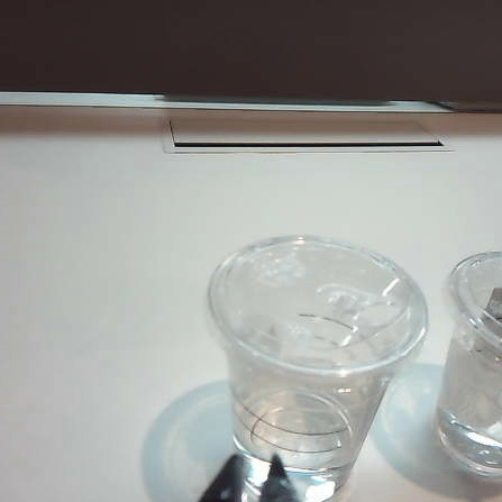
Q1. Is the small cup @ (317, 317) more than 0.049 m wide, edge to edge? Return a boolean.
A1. True

